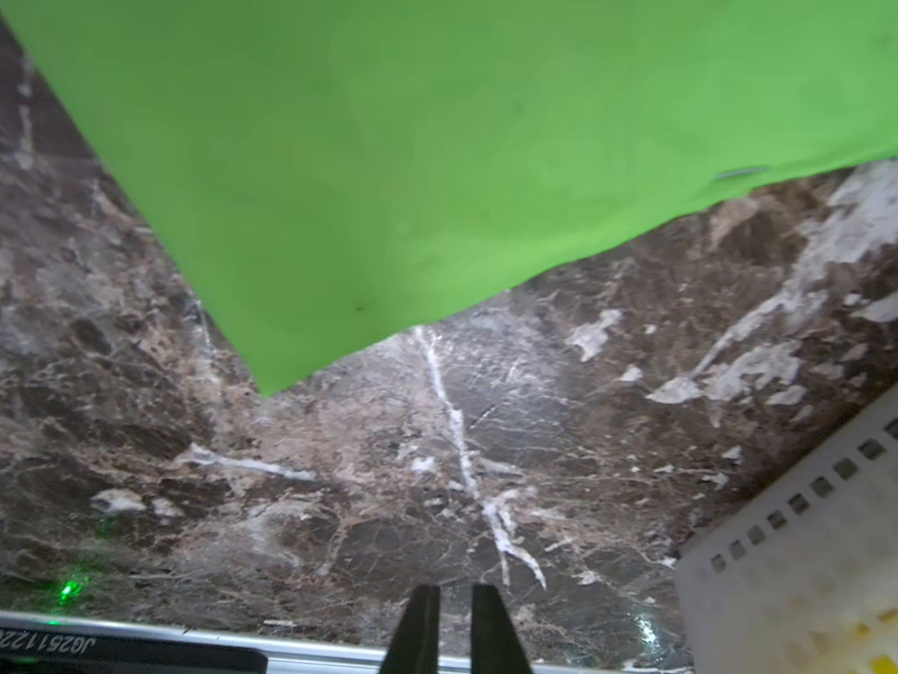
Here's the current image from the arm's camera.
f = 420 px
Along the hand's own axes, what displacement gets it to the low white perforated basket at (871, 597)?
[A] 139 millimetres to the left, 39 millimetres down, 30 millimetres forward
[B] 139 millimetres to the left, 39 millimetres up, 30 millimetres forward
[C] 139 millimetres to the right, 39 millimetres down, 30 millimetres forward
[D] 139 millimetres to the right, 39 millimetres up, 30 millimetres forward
C
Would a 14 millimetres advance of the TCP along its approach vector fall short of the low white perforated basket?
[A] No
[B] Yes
B
